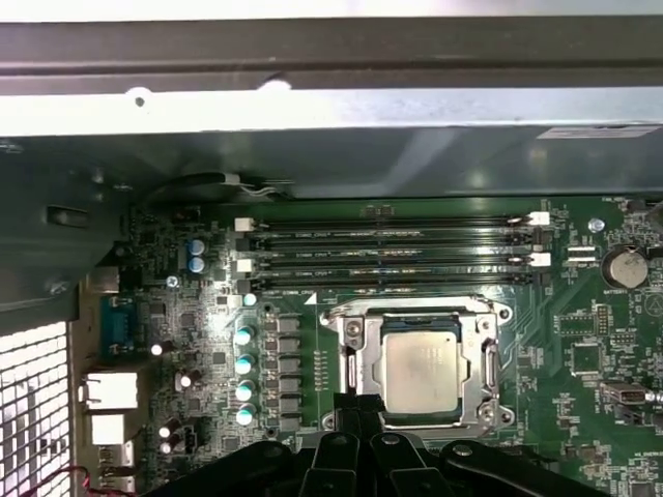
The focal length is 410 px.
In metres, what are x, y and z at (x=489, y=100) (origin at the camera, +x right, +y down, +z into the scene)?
(0.027, -0.026, 0.070)

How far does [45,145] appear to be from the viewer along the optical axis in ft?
0.363

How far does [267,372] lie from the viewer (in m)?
0.217

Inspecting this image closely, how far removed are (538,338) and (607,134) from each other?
13.6cm

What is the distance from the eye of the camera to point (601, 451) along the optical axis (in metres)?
0.220

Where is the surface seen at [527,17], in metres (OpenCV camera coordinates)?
(0.033, -0.040, 0.069)

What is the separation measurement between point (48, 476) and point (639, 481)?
0.291 meters

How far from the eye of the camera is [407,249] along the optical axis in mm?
218

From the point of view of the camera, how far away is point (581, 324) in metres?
0.221

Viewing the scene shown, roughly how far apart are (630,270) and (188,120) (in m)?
0.236

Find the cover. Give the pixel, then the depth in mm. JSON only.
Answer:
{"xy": [354, 362], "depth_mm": 213}

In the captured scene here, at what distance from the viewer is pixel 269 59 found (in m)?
0.068

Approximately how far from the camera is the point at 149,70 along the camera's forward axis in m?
0.069

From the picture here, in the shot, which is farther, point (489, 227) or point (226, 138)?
point (489, 227)

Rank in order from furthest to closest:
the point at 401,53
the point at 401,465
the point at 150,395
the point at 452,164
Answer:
the point at 150,395
the point at 452,164
the point at 401,465
the point at 401,53

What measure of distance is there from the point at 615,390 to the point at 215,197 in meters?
0.231

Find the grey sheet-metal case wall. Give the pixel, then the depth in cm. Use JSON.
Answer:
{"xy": [312, 104], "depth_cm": 7.0}

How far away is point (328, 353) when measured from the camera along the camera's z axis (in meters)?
0.218

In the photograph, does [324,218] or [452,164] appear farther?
[324,218]
